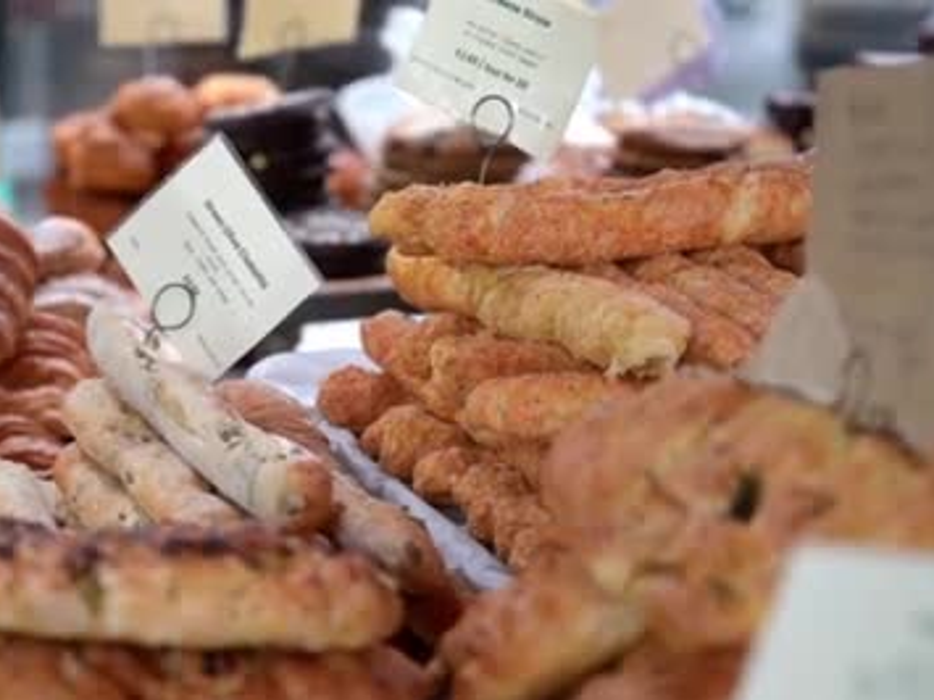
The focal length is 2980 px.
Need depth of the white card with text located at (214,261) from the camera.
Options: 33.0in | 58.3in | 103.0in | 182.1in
58.3in
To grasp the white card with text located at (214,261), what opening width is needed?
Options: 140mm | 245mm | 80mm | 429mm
80mm
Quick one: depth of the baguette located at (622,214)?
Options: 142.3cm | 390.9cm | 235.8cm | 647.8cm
142.3cm
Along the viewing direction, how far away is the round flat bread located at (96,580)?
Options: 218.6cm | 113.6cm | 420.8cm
113.6cm
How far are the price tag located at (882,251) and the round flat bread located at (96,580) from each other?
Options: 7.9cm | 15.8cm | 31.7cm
31.7cm
